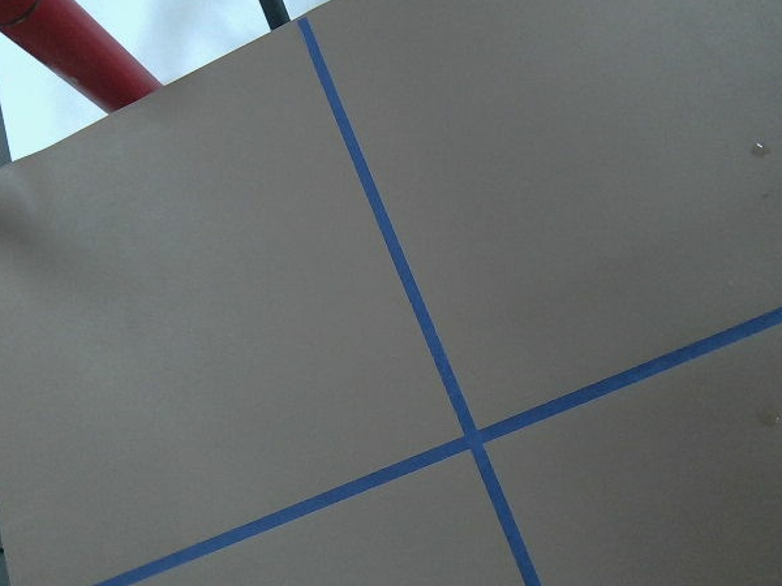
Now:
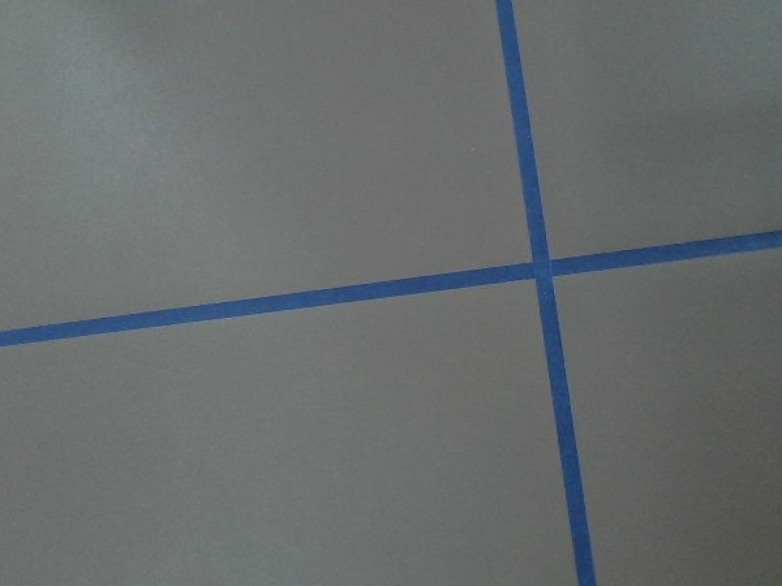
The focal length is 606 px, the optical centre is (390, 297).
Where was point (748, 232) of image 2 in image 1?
[626, 368]
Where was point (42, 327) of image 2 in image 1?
[98, 584]
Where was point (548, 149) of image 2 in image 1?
[452, 341]
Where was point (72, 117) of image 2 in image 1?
[92, 407]
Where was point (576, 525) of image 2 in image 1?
out of view
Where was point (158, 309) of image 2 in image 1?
[184, 547]
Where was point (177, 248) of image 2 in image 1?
[189, 492]
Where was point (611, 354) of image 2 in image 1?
[548, 497]
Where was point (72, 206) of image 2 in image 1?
[104, 478]
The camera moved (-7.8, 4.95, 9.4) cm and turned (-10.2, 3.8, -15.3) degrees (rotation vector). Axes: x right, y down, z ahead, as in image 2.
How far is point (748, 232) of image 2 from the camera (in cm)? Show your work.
In image 1: (626, 368)
Lens distortion: small
Corrected for the turn = (626, 368) rotated by (10.2, -3.8, 15.3) degrees = (567, 313)
Disparity in x = 567 − 748 = -181 px
Pixels from centre = 567 − 390 = 177 px
Depth = (focal length × move right − pixels from centre × move ahead) ÷ disparity = (606 × (-7.8) − 177 × 9.4) ÷ (-181) = (-4726.8 − 1663.8) ÷ (-181) = -6390.6 ÷ (-181) = 35.3 cm
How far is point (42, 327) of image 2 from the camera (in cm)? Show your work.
In image 1: (98, 584)
Lens distortion: small
Corrected for the turn = (98, 584) rotated by (10.2, -3.8, 15.3) degrees = (14, 382)
Disparity in y = 382 − 327 = 55 px
Pixels from centre = 382 − 297 = 85 px
Depth = (focal length × move down − pixels from centre × move ahead) ÷ disparity = (606 × 4.95 − 85 × 9.4) ÷ 55 = (2999.7 − 799) ÷ 55 = 2200.7 ÷ 55 = 40.0 cm
